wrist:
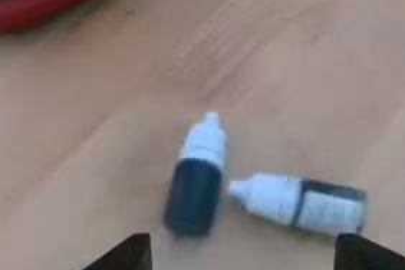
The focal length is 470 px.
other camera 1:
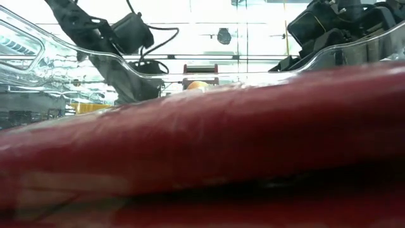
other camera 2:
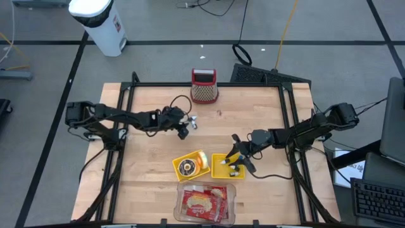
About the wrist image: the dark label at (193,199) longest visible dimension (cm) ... 2.7
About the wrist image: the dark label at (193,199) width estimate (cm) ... 1.7
